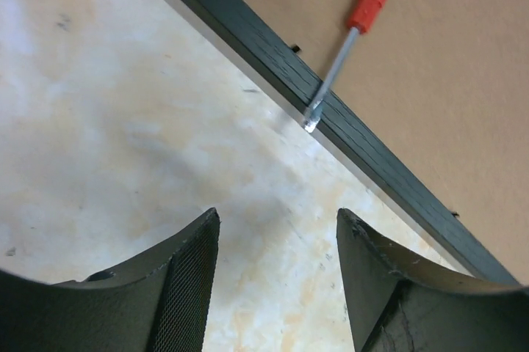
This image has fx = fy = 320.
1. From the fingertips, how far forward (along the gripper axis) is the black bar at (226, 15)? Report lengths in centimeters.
6.6 cm
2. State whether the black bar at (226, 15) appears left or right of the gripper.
Left
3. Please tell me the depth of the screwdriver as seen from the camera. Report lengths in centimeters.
15.8 cm
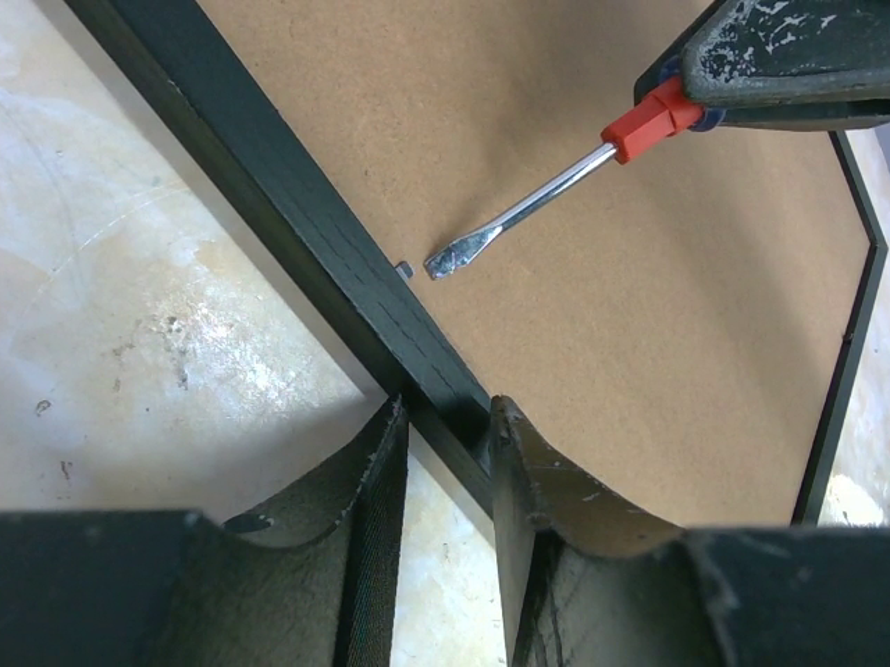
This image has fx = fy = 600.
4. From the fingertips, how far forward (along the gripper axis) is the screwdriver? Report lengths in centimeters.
5.8 cm
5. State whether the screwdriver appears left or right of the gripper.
Right
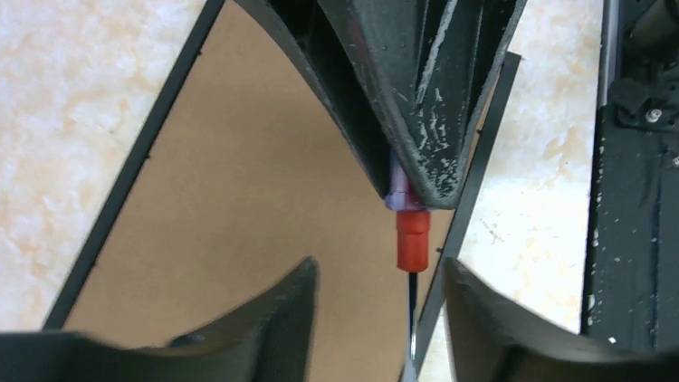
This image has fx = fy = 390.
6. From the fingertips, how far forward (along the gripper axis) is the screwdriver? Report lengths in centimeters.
0.8 cm
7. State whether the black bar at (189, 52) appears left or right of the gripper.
Left
